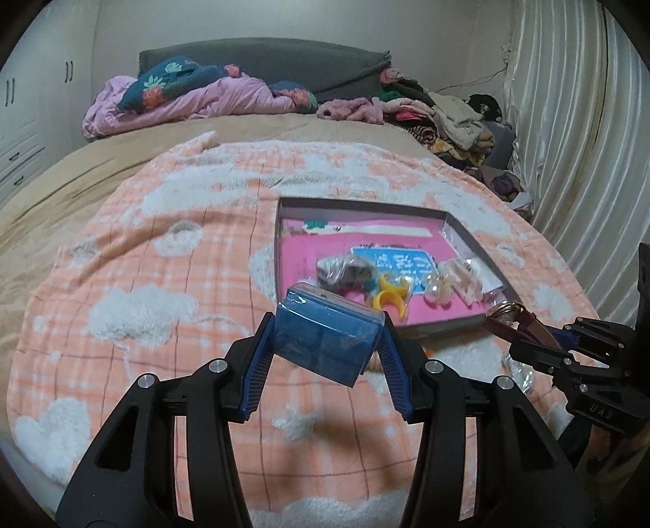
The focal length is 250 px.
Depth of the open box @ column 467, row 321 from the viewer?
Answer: The open box @ column 467, row 321 sits about 0.229 metres away.
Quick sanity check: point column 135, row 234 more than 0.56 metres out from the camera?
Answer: nope
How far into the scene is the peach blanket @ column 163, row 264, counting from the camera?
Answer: Maybe 0.272 metres.
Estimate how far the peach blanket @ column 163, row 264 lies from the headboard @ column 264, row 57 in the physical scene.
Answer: roughly 1.988 metres
